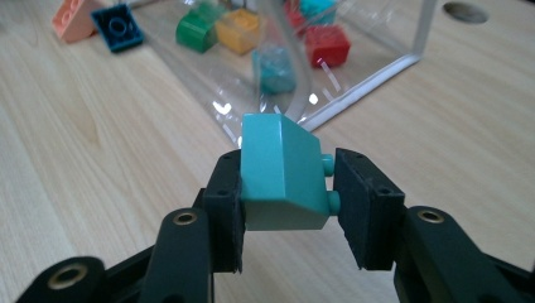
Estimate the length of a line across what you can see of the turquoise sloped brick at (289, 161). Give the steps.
True size ≈ 3.7 cm
Opposite edges: (289, 119), (289, 229)
Size in the image = 229 − 119 = 110 px
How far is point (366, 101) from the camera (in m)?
0.225
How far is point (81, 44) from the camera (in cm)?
25.6
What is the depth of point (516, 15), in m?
0.317
